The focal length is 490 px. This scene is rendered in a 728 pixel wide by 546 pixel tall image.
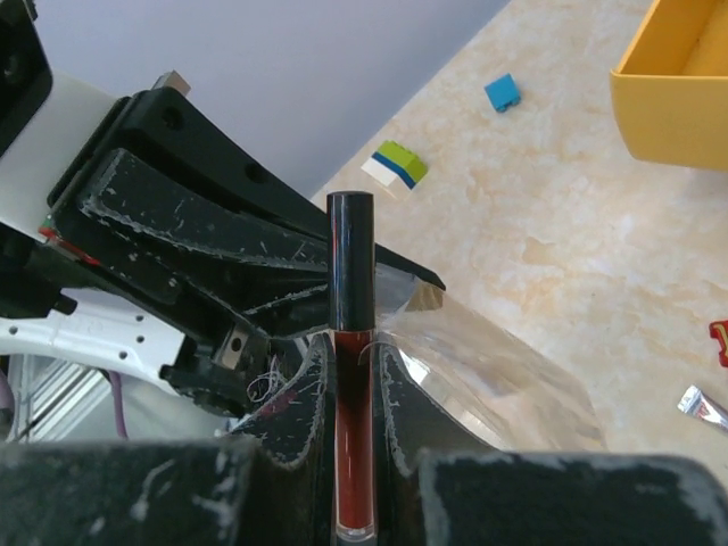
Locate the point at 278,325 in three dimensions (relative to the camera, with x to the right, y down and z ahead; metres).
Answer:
(-0.036, 0.022, 0.209)

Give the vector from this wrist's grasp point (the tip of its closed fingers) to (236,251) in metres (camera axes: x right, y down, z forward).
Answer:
(-0.042, -0.029, 0.018)

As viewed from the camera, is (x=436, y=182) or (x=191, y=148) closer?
(x=191, y=148)

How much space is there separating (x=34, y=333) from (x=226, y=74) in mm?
374

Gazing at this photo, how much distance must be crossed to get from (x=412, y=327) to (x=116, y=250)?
0.103m

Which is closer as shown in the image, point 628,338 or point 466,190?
point 628,338

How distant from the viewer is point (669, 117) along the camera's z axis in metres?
0.286

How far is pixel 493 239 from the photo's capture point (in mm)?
495

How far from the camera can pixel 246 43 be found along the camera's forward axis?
1.994 feet

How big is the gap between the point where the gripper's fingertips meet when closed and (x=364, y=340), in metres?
0.015

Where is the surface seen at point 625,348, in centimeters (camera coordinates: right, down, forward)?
(20.3, 5.9, 37.6)

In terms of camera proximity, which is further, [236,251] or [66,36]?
[66,36]

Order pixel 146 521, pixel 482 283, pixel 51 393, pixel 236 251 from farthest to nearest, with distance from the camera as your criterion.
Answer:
pixel 51 393 → pixel 482 283 → pixel 236 251 → pixel 146 521

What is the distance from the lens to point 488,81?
610 millimetres

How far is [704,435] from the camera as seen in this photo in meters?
0.321

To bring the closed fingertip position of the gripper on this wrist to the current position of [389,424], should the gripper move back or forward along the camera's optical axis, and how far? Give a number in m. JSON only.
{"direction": "back", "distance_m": 0.067}

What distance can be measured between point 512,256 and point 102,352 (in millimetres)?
382

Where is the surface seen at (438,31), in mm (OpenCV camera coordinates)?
(109, -352, 713)

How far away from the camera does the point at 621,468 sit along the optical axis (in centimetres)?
3.3

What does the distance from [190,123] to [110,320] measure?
330 mm

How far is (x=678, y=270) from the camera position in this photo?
1.247 feet

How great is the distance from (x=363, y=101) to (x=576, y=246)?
413mm

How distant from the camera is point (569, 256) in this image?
1.439ft

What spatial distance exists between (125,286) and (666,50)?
0.352m

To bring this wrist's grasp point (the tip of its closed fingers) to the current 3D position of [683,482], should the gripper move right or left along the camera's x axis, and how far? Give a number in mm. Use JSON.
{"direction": "right", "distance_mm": 23}

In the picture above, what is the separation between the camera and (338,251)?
0.137 m

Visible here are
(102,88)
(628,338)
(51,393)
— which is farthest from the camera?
(51,393)
